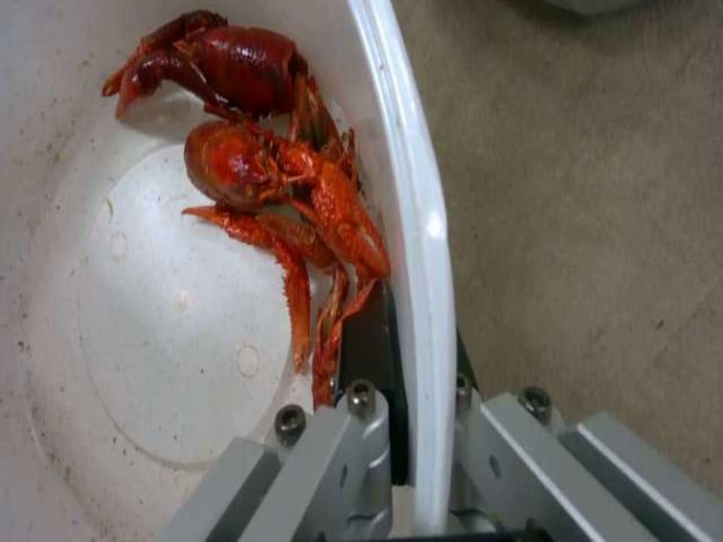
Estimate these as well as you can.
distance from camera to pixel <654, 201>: 562mm.
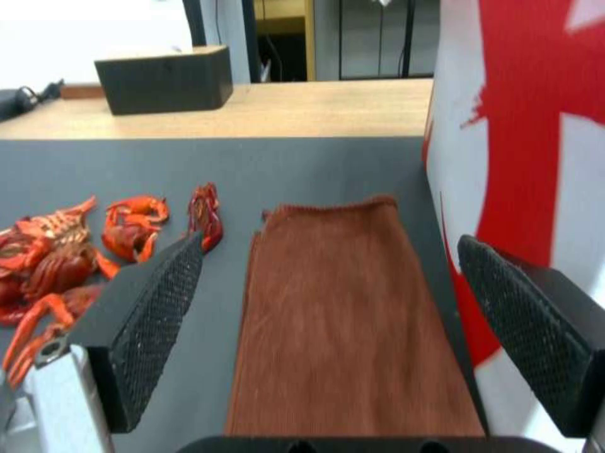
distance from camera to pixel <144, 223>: 310mm.
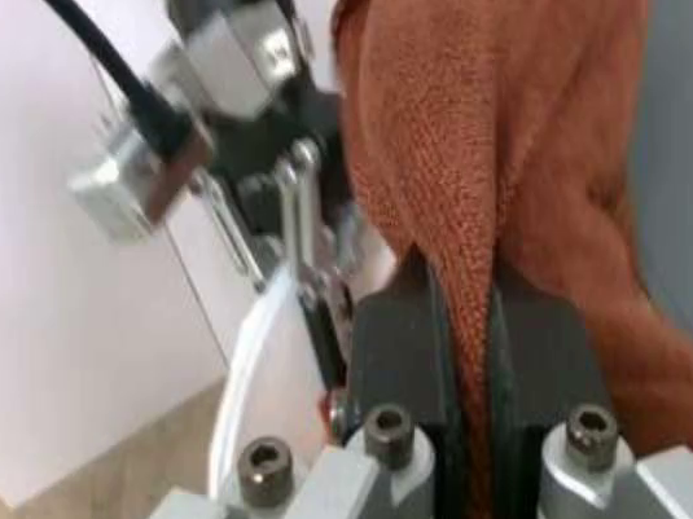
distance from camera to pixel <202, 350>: 1065mm.
